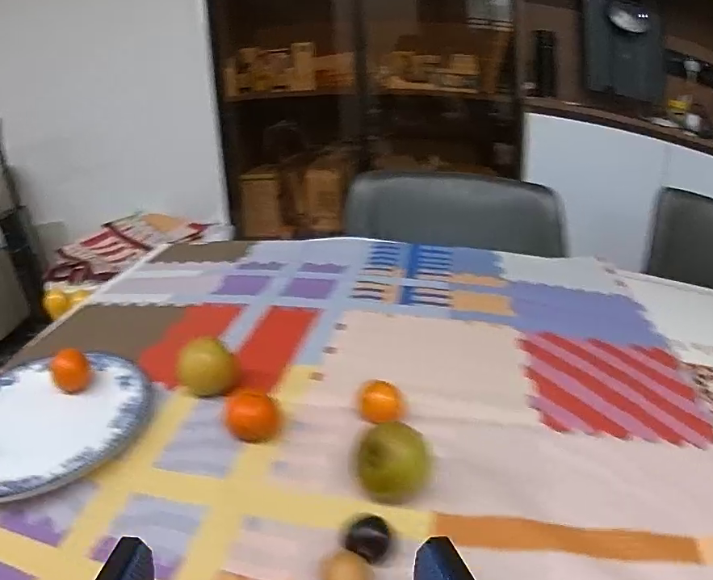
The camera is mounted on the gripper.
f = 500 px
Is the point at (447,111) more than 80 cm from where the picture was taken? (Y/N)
Y.
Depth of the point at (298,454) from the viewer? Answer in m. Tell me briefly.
The point at (298,454) sits 0.333 m from the camera.
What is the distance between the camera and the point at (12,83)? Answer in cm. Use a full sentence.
In camera coordinates, the point at (12,83) has a depth of 165.8 cm.
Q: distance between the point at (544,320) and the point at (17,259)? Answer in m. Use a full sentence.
In the real scene, the point at (544,320) and the point at (17,259) are separated by 1.996 m, point to point.
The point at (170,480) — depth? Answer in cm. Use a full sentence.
The point at (170,480) has a depth from the camera of 30.4 cm.
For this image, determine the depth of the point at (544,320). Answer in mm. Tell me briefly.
The point at (544,320) sits 545 mm from the camera.
